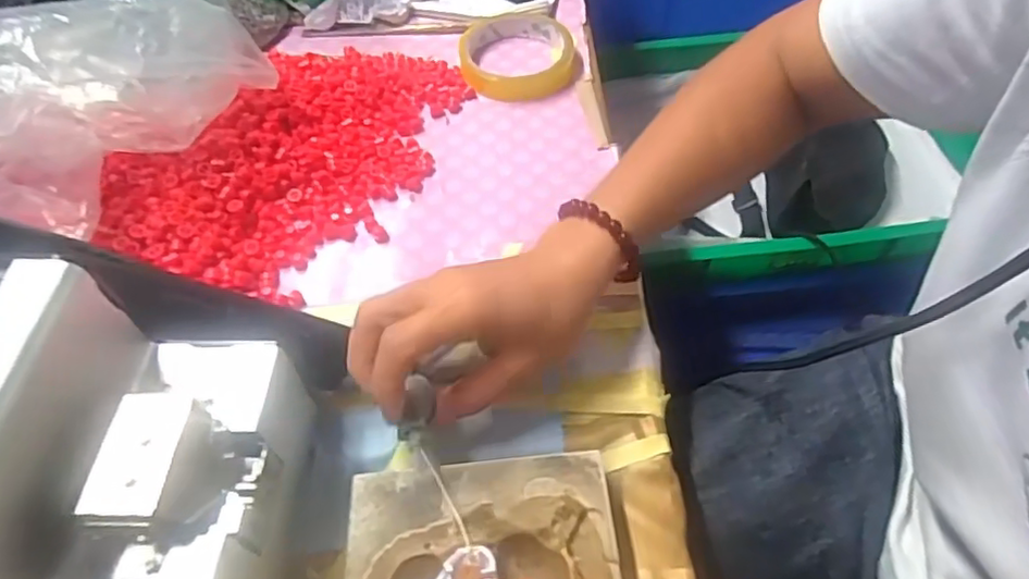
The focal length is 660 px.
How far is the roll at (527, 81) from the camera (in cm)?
51.6
